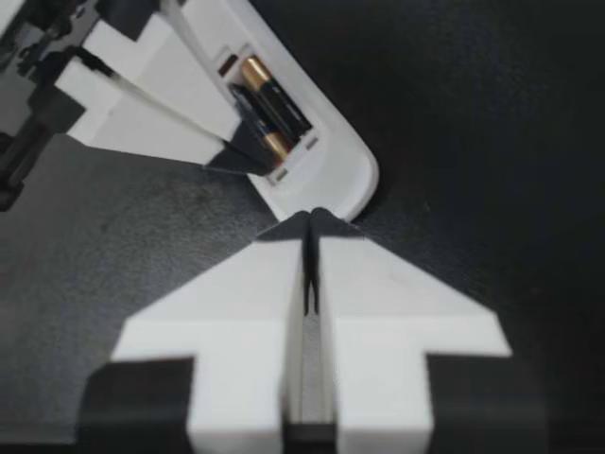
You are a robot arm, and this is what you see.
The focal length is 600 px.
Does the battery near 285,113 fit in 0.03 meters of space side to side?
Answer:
yes
